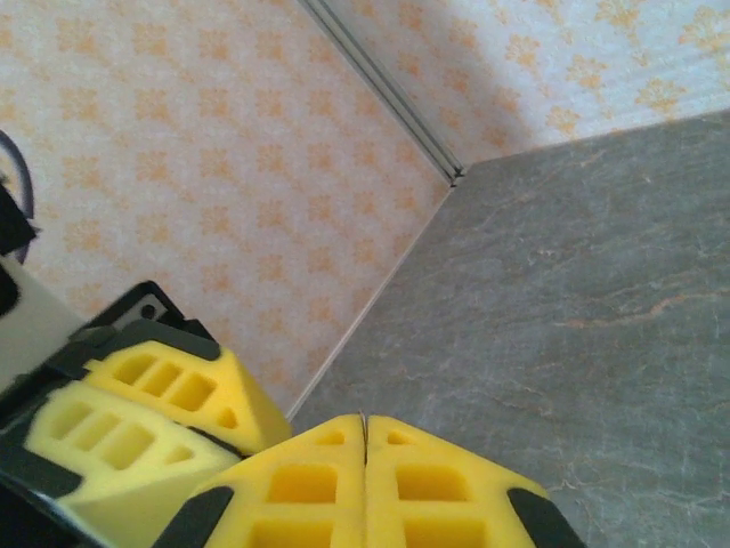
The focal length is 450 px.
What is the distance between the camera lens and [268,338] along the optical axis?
0.792 meters

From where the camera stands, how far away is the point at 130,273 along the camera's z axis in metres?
0.678

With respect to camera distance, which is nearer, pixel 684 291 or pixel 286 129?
pixel 684 291

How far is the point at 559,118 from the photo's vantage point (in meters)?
0.676

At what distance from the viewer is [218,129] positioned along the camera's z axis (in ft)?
2.372

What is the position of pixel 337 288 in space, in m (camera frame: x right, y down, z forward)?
(-0.062, 0.034, 0.849)

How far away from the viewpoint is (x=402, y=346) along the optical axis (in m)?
0.639

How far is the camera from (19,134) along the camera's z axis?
0.600m

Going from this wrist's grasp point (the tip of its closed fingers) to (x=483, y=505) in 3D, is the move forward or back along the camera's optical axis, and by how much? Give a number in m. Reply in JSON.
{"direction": "back", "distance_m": 0.034}

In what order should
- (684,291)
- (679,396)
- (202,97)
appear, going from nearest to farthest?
(679,396), (684,291), (202,97)

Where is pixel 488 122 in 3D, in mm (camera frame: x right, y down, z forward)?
(209, -258, 779)

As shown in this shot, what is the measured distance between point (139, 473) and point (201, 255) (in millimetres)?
675

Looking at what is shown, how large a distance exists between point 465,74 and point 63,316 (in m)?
0.711

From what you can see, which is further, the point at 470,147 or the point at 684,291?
the point at 470,147

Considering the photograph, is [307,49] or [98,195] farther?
[307,49]

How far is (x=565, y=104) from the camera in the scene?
65.0 centimetres

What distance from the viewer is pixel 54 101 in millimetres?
615

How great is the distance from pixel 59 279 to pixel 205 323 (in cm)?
21.6

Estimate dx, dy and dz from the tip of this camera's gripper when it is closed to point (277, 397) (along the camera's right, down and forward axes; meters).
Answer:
(-0.167, 0.196, 0.714)

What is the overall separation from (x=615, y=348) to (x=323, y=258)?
53.3cm

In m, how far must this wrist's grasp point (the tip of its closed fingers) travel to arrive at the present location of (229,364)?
0.047

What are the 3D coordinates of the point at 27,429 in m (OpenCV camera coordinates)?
(-0.085, 0.039, 0.109)

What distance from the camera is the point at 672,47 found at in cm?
50.0

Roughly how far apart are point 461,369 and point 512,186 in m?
0.336

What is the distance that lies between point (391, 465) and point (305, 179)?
0.766 meters

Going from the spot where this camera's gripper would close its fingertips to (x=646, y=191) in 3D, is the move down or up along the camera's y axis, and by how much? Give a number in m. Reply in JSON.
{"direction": "up", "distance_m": 0.127}

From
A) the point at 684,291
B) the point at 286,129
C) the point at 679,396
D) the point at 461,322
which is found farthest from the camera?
the point at 286,129
